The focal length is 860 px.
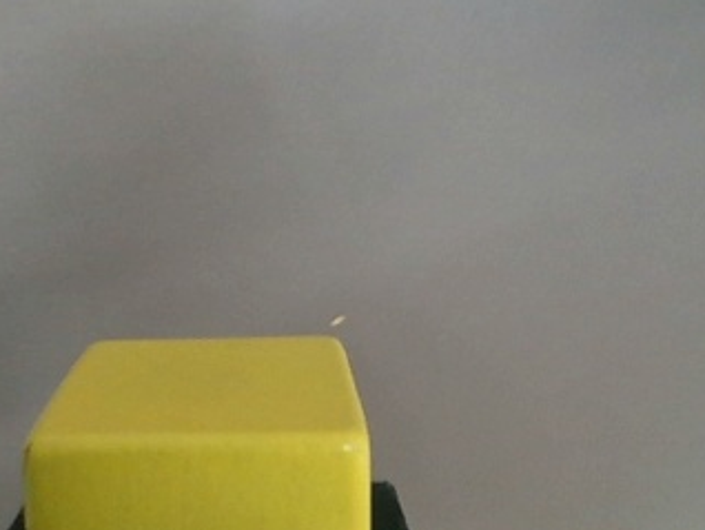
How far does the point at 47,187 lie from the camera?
412mm

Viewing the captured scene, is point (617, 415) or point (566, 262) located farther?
point (617, 415)

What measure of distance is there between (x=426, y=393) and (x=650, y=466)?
134 mm

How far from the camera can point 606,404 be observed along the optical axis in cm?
48.1

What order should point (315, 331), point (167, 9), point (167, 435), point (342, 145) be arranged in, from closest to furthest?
point (167, 435) < point (167, 9) < point (342, 145) < point (315, 331)

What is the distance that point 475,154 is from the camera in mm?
427

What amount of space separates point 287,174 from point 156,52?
0.283 ft

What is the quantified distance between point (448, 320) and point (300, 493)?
34.3 centimetres

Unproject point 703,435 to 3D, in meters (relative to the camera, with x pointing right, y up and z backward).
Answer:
(0.190, -0.092, -0.493)

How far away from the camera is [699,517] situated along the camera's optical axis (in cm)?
51.1

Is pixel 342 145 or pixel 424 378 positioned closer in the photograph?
pixel 342 145

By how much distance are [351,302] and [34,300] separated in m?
0.163

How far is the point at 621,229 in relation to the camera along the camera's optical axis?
448 mm

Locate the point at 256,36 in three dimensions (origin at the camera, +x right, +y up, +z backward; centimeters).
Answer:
(-4.6, 10.8, -39.8)

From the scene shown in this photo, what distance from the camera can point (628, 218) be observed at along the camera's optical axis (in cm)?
44.6

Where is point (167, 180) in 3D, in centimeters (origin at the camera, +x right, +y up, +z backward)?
(-9.2, 4.2, -41.6)

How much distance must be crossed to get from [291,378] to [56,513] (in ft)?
0.135

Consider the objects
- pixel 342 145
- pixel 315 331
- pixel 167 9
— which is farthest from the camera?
pixel 315 331

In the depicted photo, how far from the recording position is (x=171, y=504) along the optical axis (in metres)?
0.116

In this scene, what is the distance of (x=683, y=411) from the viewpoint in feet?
1.596

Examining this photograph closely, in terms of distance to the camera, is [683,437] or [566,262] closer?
[566,262]

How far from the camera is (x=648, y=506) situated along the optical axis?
0.505 metres

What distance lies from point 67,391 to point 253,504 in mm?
36
